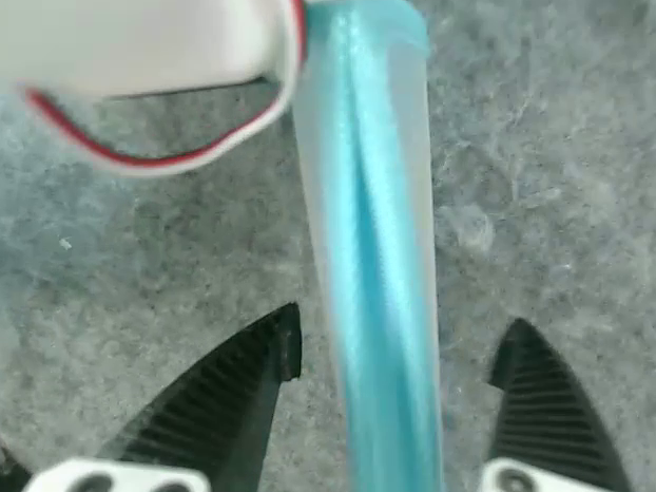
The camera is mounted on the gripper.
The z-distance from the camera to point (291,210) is 8 inches.
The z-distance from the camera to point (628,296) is 8 inches.
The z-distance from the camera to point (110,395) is 8 inches.
